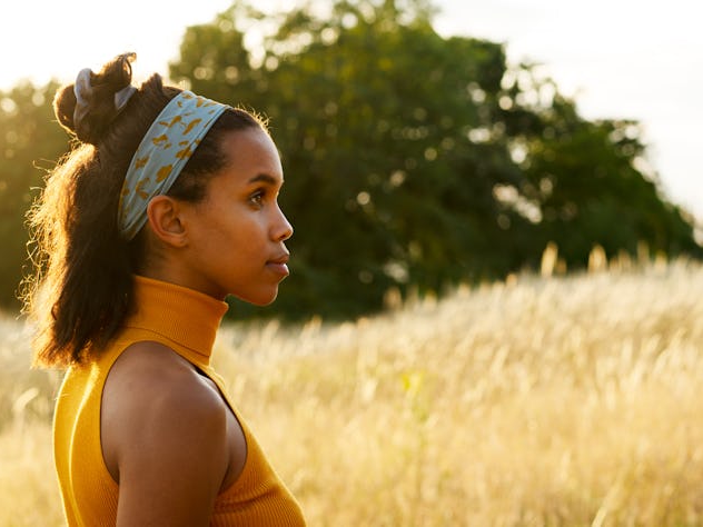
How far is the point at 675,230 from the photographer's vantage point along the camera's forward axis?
29585 mm

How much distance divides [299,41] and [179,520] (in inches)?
963

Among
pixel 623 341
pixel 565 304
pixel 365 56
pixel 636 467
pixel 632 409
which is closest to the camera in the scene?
pixel 636 467

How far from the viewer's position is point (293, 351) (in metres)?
9.89

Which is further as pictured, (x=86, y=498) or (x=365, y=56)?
(x=365, y=56)

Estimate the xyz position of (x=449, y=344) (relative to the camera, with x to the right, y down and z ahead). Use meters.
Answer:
(1.10, 0.90, 9.79)

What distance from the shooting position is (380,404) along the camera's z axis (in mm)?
6499

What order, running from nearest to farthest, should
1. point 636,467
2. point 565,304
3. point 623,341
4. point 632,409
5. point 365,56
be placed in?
point 636,467 < point 632,409 < point 623,341 < point 565,304 < point 365,56

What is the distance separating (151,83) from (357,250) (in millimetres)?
22291

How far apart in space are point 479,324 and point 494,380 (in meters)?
3.22

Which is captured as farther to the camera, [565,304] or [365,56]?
[365,56]

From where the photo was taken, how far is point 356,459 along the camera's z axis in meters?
4.62

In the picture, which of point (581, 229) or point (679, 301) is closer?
point (679, 301)

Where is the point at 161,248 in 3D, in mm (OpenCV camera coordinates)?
(-344, -27, 1590)

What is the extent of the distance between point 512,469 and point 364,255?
19.7m

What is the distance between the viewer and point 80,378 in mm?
1692

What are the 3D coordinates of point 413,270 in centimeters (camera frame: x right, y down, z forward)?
(172, 20, 2440)

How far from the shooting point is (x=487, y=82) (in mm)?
33443

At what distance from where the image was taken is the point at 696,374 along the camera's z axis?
569 centimetres

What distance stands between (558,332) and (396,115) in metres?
17.0

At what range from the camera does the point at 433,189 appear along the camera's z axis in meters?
25.2

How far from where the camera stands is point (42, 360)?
176cm

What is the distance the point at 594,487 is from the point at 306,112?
20.1 meters
